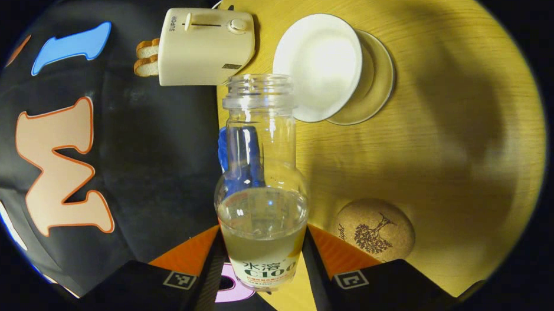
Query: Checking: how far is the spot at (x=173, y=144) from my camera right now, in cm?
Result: 42.4 centimetres
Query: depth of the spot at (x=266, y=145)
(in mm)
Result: 91 millimetres
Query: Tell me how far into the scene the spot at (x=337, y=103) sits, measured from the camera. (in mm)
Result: 119 millimetres
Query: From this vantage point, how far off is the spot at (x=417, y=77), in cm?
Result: 10.8 centimetres
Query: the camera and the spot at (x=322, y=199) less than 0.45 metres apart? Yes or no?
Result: yes
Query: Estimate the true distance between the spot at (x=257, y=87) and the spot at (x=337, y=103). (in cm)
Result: 6.2 centimetres
